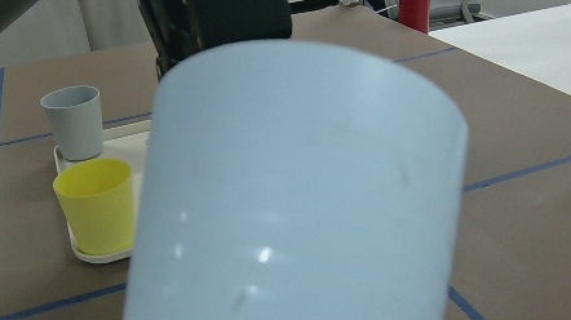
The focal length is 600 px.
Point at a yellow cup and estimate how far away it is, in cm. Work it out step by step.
Location: (92, 190)
Edges: (90, 160), (98, 254)
Size in pixels = √((98 - 90)² + (254 - 160)²) = 94 px
Physical size ≈ 9.7 cm
Distance = focal length · physical size / size in pixels = 600 · 9.7 / 94 = 61.9 cm
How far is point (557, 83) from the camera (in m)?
1.142
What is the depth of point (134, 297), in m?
0.169
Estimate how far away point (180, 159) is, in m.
0.168
